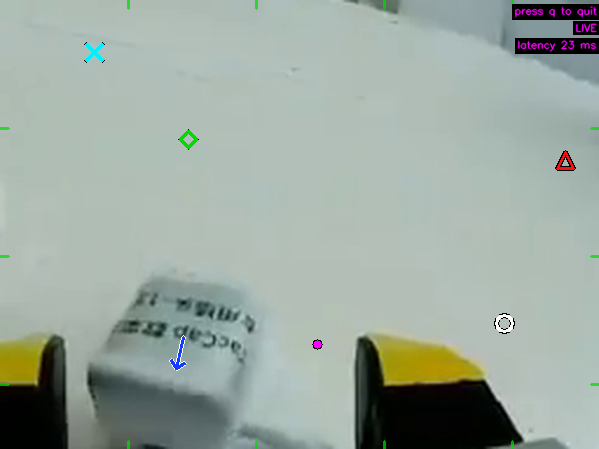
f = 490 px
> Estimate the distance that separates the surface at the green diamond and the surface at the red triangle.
approximately 13.8 inches
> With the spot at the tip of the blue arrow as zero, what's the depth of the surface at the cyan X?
approximately 9.4 inches
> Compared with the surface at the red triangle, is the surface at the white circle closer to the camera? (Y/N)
Y
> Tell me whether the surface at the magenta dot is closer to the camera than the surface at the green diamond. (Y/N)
Y
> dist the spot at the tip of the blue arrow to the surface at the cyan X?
approximately 12.4 inches
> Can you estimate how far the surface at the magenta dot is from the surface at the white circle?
approximately 3.6 inches
